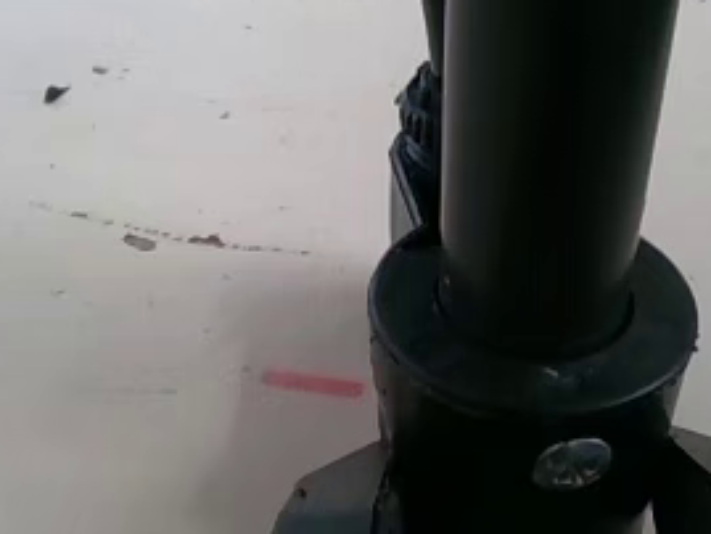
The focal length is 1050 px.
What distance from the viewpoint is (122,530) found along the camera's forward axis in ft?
0.343

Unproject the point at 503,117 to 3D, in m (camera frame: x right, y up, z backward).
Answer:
(0.010, 0.010, -0.071)

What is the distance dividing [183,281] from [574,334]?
0.207 feet

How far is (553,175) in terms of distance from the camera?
2.84 inches

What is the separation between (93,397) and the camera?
0.384 ft

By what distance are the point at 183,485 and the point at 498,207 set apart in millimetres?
51

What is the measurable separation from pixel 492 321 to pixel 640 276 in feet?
0.049

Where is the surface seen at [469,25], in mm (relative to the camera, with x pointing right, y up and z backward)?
(8, 16, -69)

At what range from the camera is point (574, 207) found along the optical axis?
74 millimetres

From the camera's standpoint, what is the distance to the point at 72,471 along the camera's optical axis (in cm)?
11.0

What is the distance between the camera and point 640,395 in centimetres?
7.9

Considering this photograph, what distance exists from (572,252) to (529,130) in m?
0.010

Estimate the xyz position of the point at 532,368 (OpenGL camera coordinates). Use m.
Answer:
(0.014, -0.008, -0.081)

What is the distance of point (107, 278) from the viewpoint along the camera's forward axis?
131 millimetres

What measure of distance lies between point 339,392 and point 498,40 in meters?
0.058

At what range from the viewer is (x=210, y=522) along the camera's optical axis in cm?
10.5

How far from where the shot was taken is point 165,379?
11.9cm
